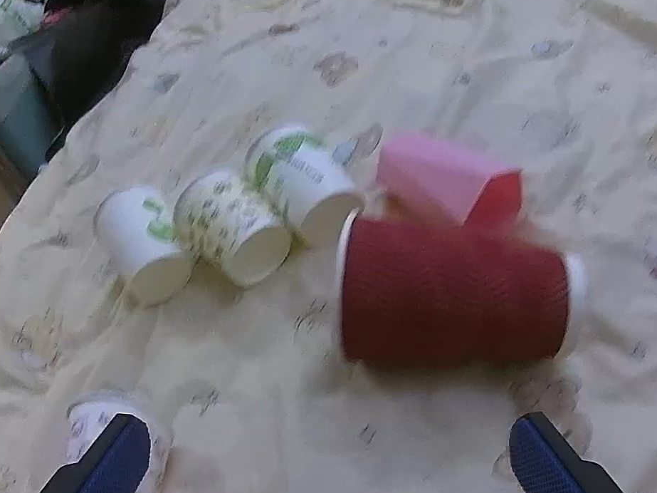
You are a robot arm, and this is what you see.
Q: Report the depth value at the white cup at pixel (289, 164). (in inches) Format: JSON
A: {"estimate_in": 12.0}
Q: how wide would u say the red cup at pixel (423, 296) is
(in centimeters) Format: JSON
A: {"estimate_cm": 7.2}
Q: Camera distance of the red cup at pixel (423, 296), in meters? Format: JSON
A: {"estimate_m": 0.209}
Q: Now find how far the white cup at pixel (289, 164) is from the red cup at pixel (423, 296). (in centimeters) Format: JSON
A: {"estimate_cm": 15.2}
